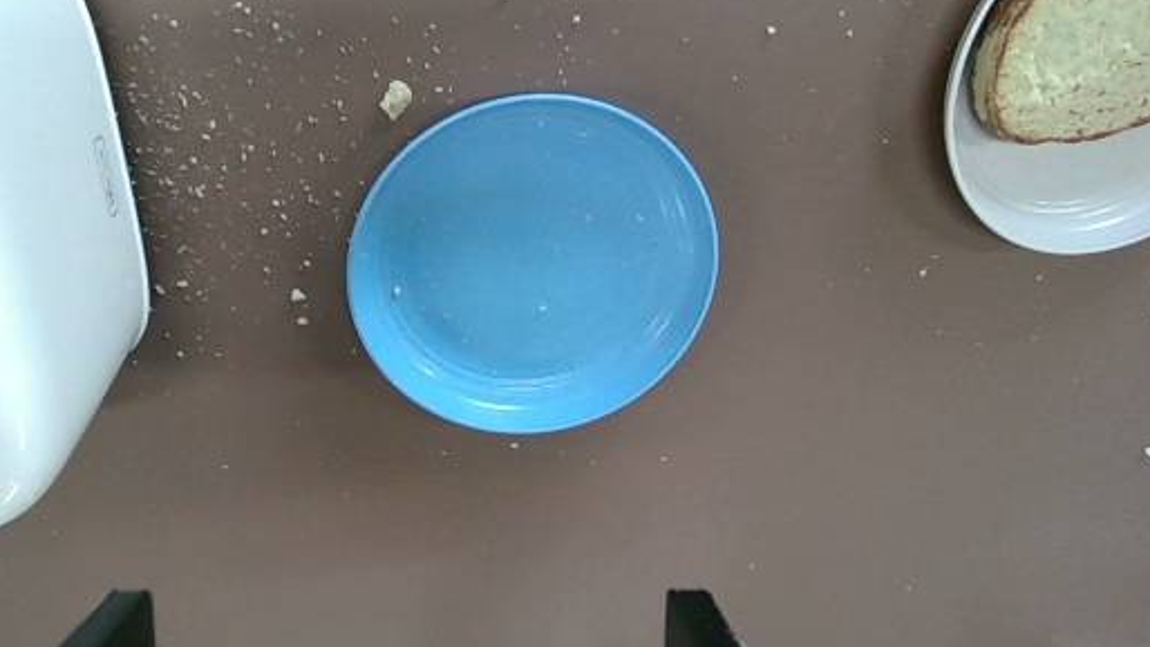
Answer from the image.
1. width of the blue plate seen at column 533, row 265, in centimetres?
19.5 cm
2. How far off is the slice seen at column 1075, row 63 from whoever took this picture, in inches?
17.0 in
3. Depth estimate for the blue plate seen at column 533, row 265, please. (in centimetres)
47.8 cm
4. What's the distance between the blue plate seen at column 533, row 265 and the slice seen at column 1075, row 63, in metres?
0.290 m
